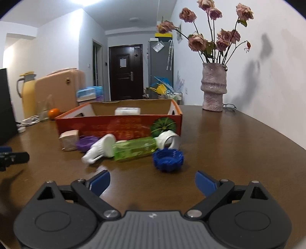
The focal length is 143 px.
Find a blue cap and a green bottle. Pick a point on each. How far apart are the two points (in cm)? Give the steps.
Blue cap: at (168, 159), depth ~ 24.0 cm
Green bottle: at (134, 149), depth ~ 26.7 cm
Gap in the image plane ~ 6.4 cm
Depth gap = 26.7 - 24.0 = 2.7 cm
Total distance = sqrt(gap in the image plane**2 + depth gap**2) = sqrt(6.4**2 + 2.7**2) = 6.9 cm
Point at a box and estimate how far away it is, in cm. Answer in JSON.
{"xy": [118, 125], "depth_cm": 31.3}
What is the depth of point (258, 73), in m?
0.490
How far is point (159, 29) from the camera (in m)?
0.453
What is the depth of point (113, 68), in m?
4.357
